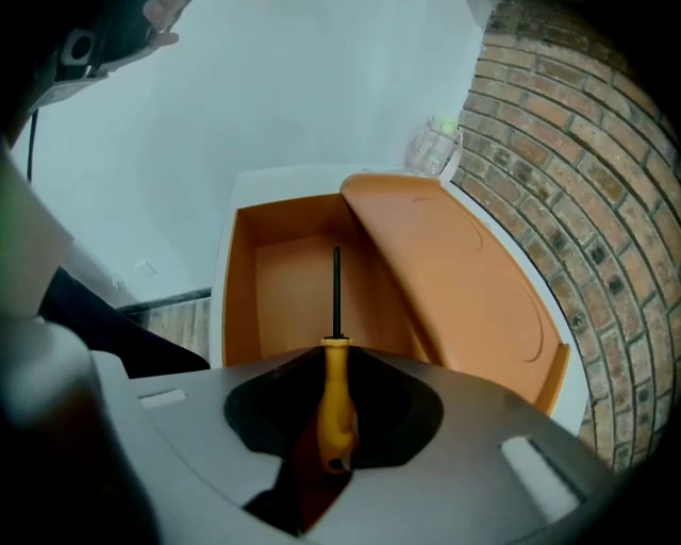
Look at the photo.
**what is distance of the tilted lid at 457,278 to the camera**
0.103 m

**How far is the container at 244,286 from me, looking through this camera?**
0.123 m

**Please compare the spot at pixel 397,142 and the screwdriver at 334,410 and say which is nearer to the camera.**
the screwdriver at 334,410

**Range to the spot at pixel 230,213?**
0.219 m

**the depth at the spot at pixel 426,310?**
0.089 m

